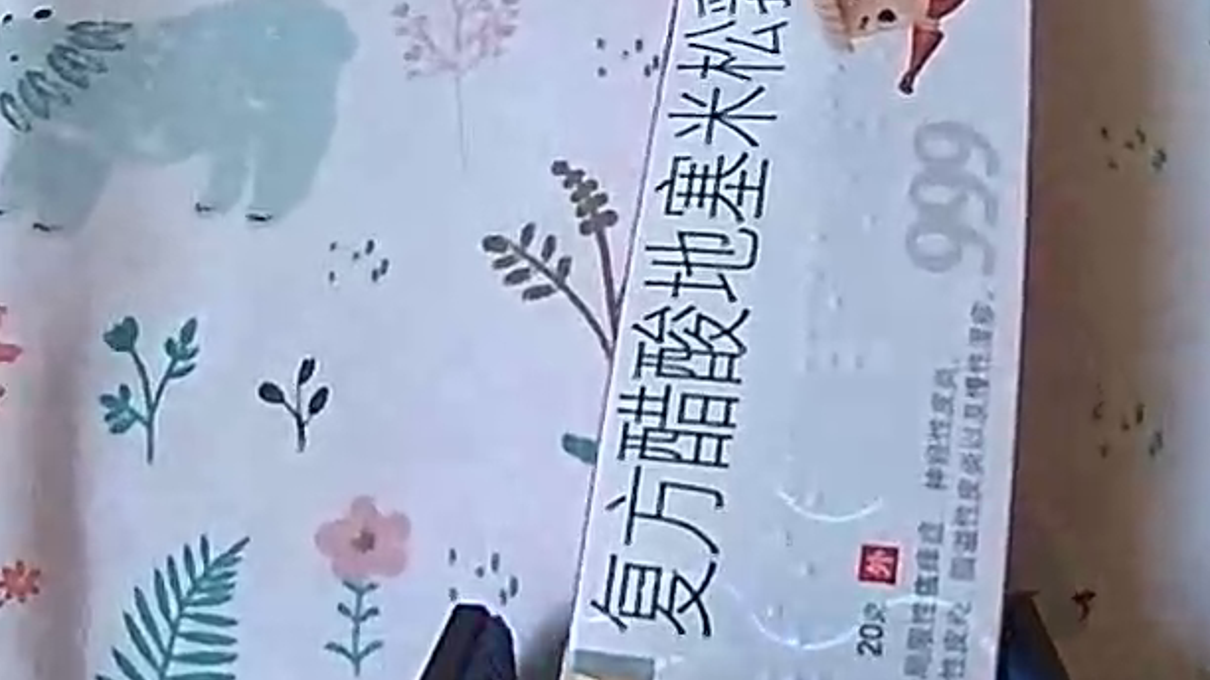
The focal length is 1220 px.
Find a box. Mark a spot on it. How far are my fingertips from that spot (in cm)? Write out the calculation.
Where the fingertips would meet: pixel (748, 646), depth ≈ 13.1 cm
Box: pixel (785, 603), depth ≈ 10.9 cm
Forward = object depth - fingertip depth = 10.9 - 13.1 = -2.2 cm
Right of the fingertips ≈ 0.3 cm
Down from the fingertips ≈ -1.0 cm
Total distance = √(forward² + right² + down²) = √((-2.2)² + 0.3² + (-1.0)²) = 2.4 cm
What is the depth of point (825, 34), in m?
0.127
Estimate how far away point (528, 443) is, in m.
0.139
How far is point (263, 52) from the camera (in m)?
0.160
